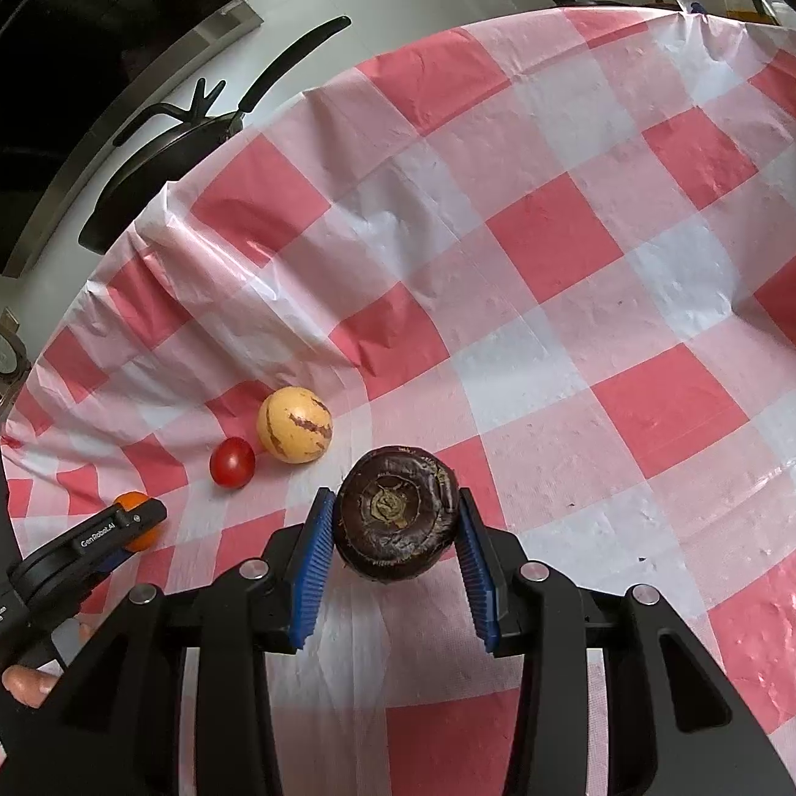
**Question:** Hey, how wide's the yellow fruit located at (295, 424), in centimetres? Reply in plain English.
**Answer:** The true width of the yellow fruit located at (295, 424) is 4.2 centimetres.

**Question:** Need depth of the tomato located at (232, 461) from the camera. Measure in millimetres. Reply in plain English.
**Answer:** The camera sees the tomato located at (232, 461) at a depth of 224 millimetres.

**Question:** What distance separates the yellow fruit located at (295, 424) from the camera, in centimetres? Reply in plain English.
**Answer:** Looking through the camera, the yellow fruit located at (295, 424) is about 19.4 centimetres away.

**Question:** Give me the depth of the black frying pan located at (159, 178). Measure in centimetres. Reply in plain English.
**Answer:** The distance from the camera to the black frying pan located at (159, 178) is 33.6 centimetres.

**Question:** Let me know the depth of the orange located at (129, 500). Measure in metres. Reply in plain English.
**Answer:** Relative to the camera, the orange located at (129, 500) sits at a depth of 0.218 metres.

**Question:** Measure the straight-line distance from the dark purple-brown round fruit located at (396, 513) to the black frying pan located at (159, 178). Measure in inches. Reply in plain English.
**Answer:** As the crow flies, the dark purple-brown round fruit located at (396, 513) to the black frying pan located at (159, 178) is 19.1 inches.

